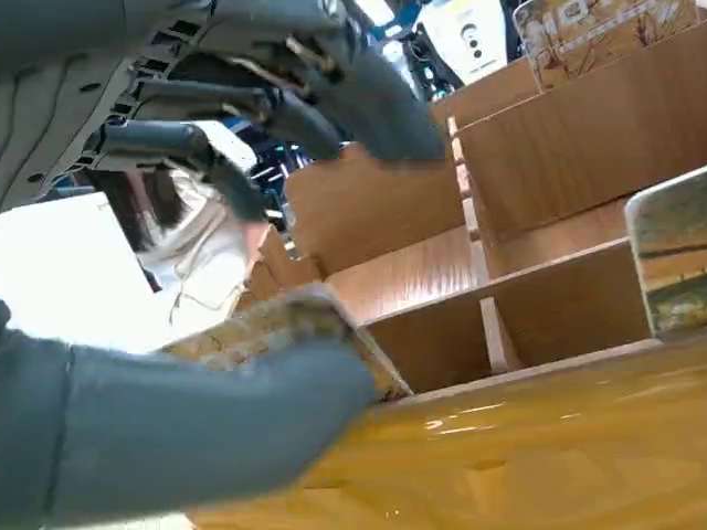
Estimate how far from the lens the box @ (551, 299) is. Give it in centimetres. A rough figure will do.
~12 cm.
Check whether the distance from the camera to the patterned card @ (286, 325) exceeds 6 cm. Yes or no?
Yes.
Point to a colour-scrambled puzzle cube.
Not in the image.
